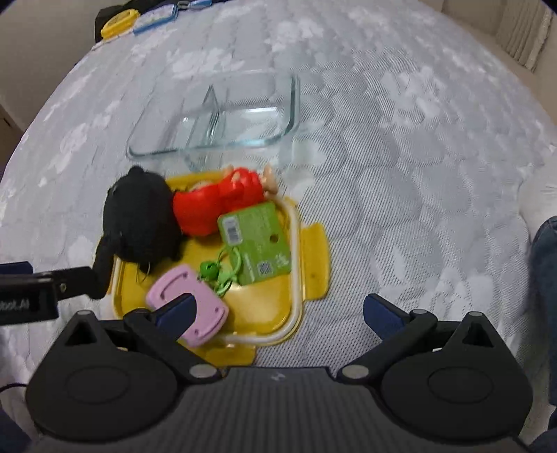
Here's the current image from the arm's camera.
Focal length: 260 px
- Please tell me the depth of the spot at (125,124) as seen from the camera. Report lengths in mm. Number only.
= 333
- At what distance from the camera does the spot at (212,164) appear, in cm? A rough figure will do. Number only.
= 28
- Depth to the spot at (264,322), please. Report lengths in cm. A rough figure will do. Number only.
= 20
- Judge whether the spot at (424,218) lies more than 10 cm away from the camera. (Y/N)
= Y
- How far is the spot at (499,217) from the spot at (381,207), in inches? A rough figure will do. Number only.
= 6
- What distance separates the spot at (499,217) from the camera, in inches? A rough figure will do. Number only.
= 9
